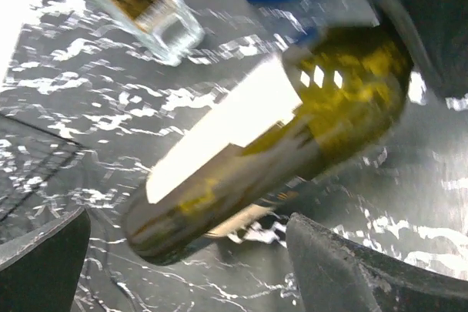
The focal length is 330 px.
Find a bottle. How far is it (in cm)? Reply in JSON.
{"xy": [315, 105], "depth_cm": 16.1}
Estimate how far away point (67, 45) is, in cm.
51.8
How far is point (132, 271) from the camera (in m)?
0.369
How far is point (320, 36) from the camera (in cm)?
16.9
